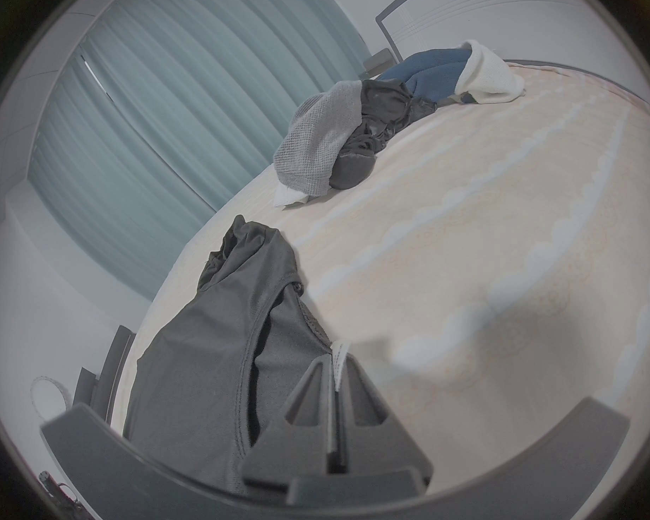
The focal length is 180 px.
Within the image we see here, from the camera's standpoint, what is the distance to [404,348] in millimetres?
82

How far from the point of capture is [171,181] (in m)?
1.172

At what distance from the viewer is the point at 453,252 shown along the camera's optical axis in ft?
0.315

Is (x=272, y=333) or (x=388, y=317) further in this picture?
(x=272, y=333)

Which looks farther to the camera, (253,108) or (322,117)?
(253,108)

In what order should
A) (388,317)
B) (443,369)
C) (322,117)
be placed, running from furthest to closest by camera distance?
(322,117)
(388,317)
(443,369)

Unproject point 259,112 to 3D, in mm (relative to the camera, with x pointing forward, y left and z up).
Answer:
(1035, 466, 1038)

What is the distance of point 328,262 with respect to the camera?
154 millimetres

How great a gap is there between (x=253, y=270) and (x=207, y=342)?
0.094 meters

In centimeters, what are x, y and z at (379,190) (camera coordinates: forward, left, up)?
(17.9, -5.7, 7.2)

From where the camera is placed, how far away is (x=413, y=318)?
0.089 m

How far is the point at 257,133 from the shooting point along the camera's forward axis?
111.8 cm

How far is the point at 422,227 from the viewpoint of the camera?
12.1 cm

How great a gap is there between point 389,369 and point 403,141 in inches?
11.17

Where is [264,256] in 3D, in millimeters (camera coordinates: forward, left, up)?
(187, 63, 4)

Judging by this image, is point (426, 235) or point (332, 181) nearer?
point (426, 235)

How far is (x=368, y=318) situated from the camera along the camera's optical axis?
0.104 metres

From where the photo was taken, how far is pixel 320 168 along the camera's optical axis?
197mm

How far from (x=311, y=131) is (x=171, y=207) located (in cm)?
175.6

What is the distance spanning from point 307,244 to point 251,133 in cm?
138.3

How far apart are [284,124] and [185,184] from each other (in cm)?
92.0

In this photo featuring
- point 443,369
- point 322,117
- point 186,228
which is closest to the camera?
point 443,369

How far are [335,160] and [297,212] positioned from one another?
3.61 inches
